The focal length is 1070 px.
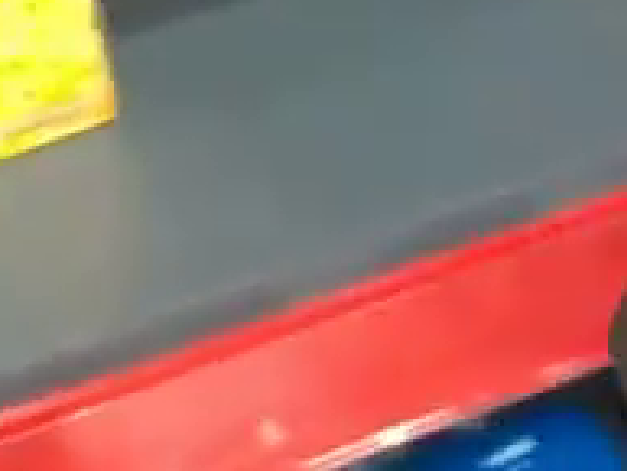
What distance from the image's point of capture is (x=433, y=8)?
333 millimetres

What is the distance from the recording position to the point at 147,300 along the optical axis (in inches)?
9.07

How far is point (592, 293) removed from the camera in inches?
10.48

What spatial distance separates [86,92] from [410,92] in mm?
86

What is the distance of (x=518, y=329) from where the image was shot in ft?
0.847

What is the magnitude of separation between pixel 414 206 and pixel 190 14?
0.380 feet

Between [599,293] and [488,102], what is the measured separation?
0.058 m

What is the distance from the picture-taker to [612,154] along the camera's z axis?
0.897 feet

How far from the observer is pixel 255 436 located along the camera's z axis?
0.232 meters

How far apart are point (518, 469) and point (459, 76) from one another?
0.261 meters

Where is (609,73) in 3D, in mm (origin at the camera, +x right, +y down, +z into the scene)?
(74, -41, 300)

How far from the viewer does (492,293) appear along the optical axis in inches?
9.94

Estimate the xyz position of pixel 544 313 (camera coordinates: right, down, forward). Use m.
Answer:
(0.052, 0.019, 0.261)

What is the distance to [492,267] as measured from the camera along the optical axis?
0.824 ft

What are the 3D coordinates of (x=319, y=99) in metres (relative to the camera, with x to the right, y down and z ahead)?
(0.000, -0.036, 0.296)

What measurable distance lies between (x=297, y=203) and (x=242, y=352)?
4.8 cm

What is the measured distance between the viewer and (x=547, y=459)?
1.683 ft
